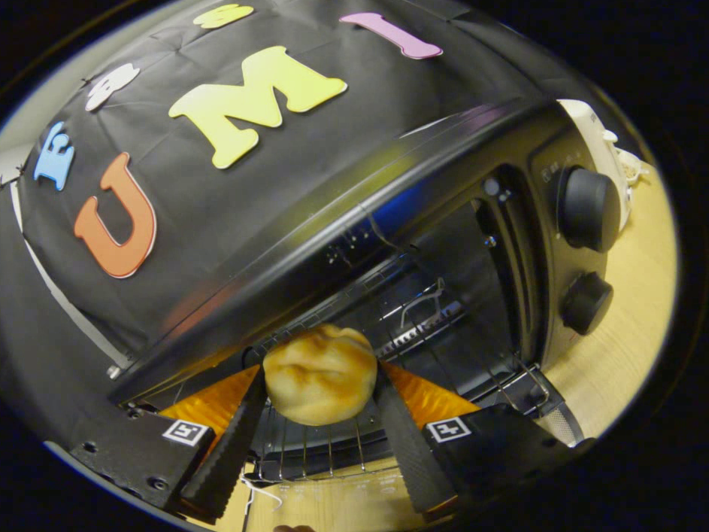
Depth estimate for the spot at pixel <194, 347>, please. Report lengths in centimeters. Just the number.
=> 6.2
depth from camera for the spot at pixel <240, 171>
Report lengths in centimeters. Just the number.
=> 40.6
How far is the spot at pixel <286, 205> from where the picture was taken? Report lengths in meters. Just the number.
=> 0.427
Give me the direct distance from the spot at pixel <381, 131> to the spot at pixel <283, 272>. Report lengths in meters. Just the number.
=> 0.471
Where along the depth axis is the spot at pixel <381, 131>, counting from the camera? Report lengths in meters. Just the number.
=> 0.411
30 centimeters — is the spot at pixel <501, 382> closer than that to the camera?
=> Yes
